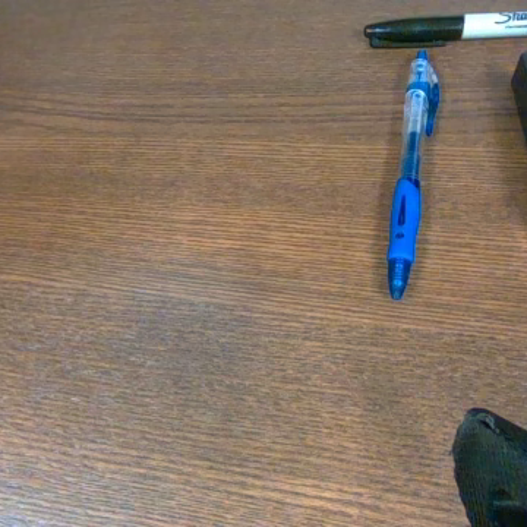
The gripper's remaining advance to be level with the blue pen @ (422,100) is 17.4 cm.
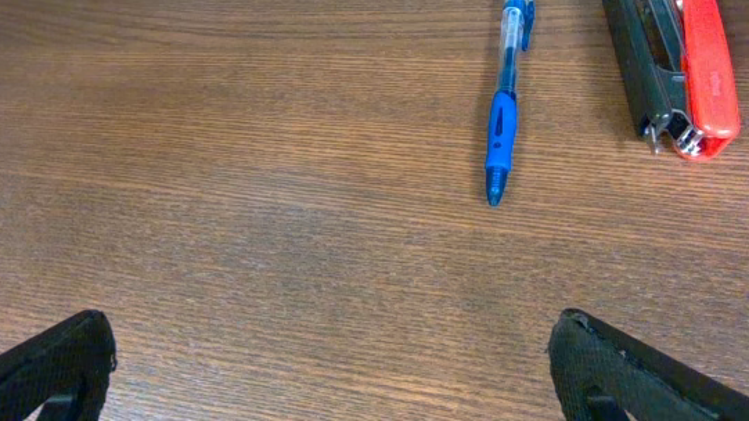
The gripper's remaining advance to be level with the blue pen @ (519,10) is 17.7 cm.
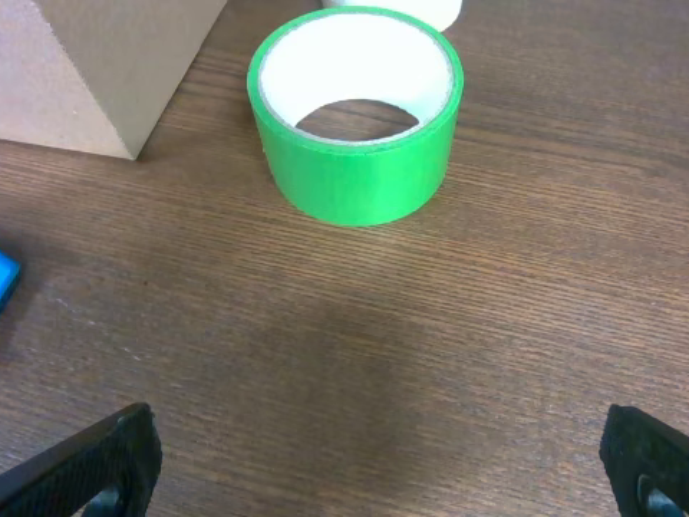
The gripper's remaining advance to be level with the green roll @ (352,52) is 17.3 cm.
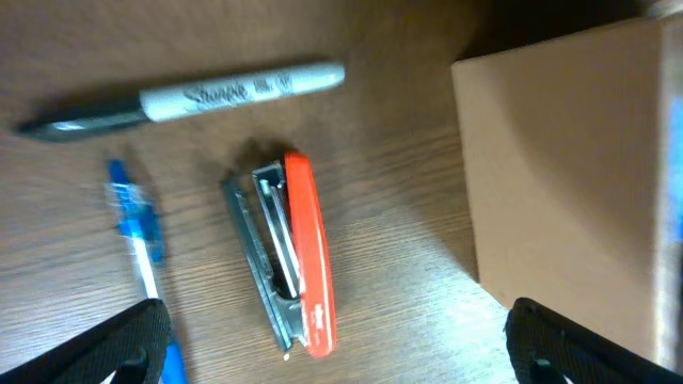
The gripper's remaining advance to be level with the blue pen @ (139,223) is 6.4 cm.
